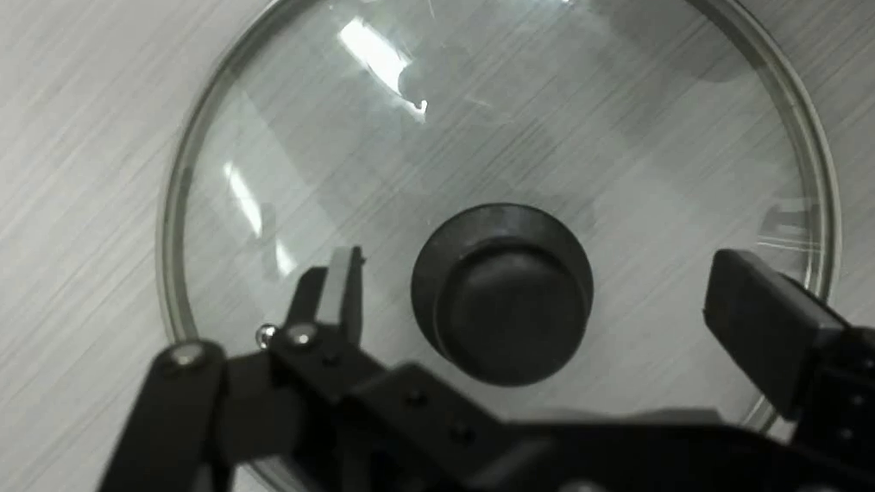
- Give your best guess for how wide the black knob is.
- Just about 5.5 centimeters.
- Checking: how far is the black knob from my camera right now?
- I'd say 18.2 centimeters.
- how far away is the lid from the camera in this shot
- Roughly 22.9 centimeters from the viewpoint.
